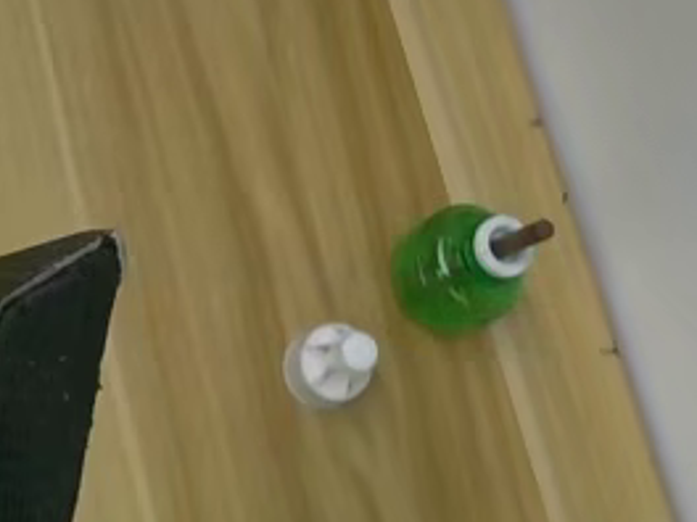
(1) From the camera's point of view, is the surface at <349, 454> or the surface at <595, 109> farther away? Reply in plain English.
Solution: For the surface at <595, 109> versus the surface at <349, 454>, the deeper object is the surface at <595, 109>.
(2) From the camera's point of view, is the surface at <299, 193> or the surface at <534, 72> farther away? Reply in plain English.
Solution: For the surface at <534, 72> versus the surface at <299, 193>, the deeper object is the surface at <534, 72>.
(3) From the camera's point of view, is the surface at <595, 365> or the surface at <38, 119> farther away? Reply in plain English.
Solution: For the surface at <38, 119> versus the surface at <595, 365>, the deeper object is the surface at <595, 365>.
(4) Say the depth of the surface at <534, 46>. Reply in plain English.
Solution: Relative to the camera, the surface at <534, 46> sits at a depth of 0.475 m.
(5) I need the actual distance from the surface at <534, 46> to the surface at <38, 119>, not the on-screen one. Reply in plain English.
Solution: The estimated distance from the surface at <38, 119> to the surface at <534, 46> is 0.232 m.
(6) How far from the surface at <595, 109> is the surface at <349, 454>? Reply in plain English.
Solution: Straight-line distance, the surface at <349, 454> to the surface at <595, 109>: 0.197 m.
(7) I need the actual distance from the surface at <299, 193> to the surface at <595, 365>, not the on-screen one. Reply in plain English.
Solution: The real-world distance between the surface at <299, 193> and the surface at <595, 365> is approximately 0.137 m.
